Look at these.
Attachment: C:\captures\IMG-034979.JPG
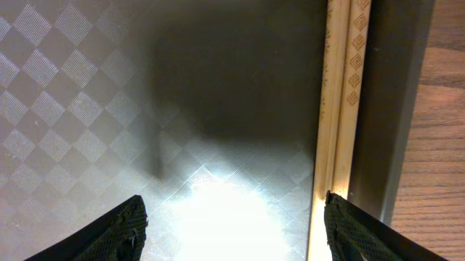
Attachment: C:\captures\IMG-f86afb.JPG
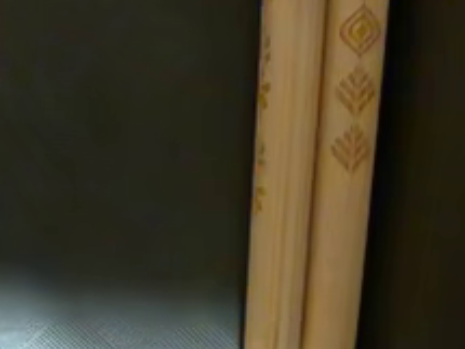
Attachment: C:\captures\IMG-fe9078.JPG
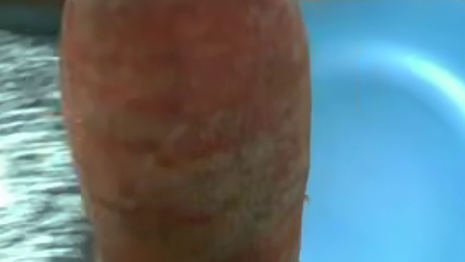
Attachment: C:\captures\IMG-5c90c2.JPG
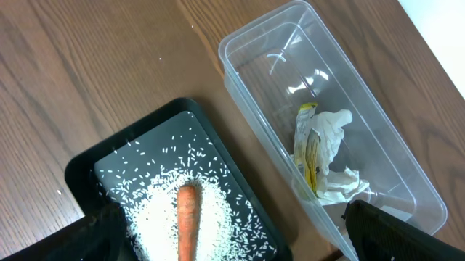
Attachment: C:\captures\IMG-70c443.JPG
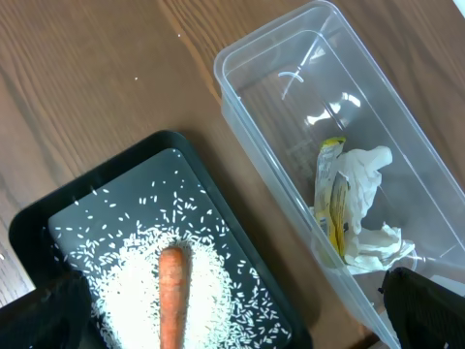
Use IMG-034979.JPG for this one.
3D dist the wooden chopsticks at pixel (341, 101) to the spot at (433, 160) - 0.056 m
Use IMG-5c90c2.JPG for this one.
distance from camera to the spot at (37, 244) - 0.063 m
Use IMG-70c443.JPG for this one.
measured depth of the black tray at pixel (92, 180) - 0.317 m
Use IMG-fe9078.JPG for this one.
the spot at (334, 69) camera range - 0.283 m
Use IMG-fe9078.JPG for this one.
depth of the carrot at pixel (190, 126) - 0.057 m
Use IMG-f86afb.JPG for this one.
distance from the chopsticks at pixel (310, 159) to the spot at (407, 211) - 0.016 m
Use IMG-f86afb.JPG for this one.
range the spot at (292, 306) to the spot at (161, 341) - 0.020 m
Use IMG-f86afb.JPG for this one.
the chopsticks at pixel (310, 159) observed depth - 0.096 m
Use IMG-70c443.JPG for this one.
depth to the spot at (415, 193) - 0.325 m
